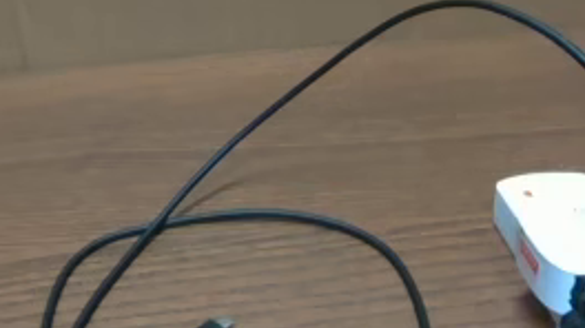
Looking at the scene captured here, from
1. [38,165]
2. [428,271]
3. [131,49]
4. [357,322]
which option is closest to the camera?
[357,322]

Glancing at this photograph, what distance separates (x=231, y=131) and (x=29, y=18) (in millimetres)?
225

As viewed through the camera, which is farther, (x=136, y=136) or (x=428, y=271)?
(x=136, y=136)

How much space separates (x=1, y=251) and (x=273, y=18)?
1.027ft

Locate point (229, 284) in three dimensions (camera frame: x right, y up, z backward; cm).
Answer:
(-3.4, -6.2, -38.0)

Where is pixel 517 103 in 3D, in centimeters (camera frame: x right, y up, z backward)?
(15.8, 4.5, -53.3)

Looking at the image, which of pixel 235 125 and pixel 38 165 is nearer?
pixel 38 165

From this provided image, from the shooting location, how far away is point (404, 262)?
39.4 cm

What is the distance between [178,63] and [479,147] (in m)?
0.262

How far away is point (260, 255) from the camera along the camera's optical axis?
400mm

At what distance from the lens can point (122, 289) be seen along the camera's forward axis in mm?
379

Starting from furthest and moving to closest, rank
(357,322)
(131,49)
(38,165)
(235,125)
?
1. (131,49)
2. (235,125)
3. (38,165)
4. (357,322)

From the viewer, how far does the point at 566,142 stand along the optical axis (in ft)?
1.594

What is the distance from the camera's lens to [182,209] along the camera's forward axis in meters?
0.437

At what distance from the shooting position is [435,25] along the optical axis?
63.5 centimetres

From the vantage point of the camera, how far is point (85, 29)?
60.4 cm

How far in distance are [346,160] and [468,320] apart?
0.148m

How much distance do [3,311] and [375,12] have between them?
396 mm

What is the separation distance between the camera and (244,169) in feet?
1.543

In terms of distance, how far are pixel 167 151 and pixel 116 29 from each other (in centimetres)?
17.1

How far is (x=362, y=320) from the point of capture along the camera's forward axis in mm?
359

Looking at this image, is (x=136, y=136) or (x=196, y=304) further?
(x=136, y=136)

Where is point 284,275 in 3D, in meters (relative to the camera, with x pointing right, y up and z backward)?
(-0.005, -0.057, -0.386)
